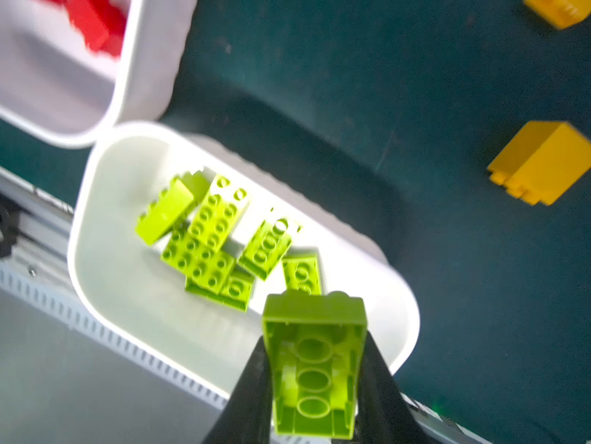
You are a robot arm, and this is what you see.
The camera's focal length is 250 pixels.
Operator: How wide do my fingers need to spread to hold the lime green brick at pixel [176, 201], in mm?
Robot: 24
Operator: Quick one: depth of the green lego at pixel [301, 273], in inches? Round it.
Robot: 9
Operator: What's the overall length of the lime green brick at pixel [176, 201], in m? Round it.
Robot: 0.07
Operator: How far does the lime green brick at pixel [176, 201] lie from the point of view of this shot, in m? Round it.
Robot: 0.20
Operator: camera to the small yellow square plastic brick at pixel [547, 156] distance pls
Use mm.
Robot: 156
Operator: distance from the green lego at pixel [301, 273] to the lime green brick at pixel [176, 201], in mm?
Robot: 119
